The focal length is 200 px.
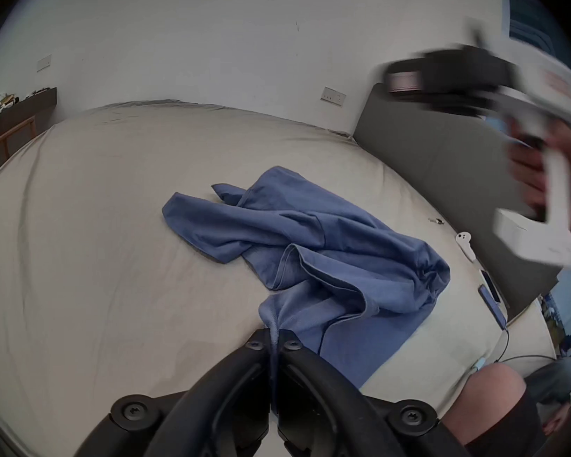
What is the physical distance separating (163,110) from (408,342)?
4.022 feet

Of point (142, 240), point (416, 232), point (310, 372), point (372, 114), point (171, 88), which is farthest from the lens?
point (372, 114)

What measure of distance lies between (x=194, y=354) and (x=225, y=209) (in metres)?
0.165

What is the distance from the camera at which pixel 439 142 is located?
2.334 ft

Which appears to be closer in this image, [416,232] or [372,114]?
[416,232]

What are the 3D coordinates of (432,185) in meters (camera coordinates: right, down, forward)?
(0.697, -0.216, 0.773)

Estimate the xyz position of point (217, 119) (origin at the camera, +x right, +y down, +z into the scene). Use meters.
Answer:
(-0.299, -0.496, 0.779)

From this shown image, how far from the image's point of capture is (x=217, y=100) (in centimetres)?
103.9

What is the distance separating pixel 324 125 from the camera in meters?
1.322

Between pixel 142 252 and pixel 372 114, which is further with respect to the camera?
pixel 372 114

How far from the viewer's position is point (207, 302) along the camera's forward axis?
7.12 inches

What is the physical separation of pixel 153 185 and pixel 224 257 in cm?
22.0

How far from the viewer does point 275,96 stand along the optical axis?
1.113 m

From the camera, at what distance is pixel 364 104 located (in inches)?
48.88

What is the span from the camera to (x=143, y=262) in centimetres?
19.3

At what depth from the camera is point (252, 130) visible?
74.3 centimetres

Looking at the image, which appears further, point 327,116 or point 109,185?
point 327,116

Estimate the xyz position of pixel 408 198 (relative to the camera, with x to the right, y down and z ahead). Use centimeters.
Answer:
(49.6, -13.0, 70.5)

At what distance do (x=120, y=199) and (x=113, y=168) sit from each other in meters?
0.137

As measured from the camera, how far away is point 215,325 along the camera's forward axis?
165 millimetres

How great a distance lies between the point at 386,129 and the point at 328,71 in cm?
54.9

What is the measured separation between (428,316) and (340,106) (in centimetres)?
143.4

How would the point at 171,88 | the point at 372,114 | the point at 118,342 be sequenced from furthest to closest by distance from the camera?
1. the point at 372,114
2. the point at 171,88
3. the point at 118,342
